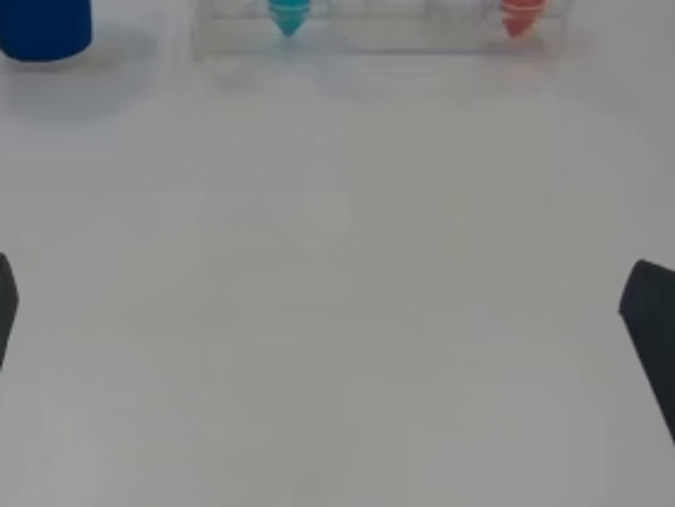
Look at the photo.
The camera sees the spot at pixel 392,174 at a depth of 0.413 meters.
From where the picture was taken, the spot at pixel 447,282 is about 0.349 meters away.
Between the spot at pixel 594,171 and the spot at pixel 186,32, the one more in the foreground is the spot at pixel 594,171.
The spot at pixel 186,263 appears at a camera distance of 0.347 meters.
The 3D distance between the spot at pixel 73,215 and the spot at pixel 186,263 comes to 0.068 meters.
The z-distance from the camera to the spot at pixel 565,217 is 0.392 meters.
The camera is separated from the spot at pixel 73,215 by 0.369 meters.
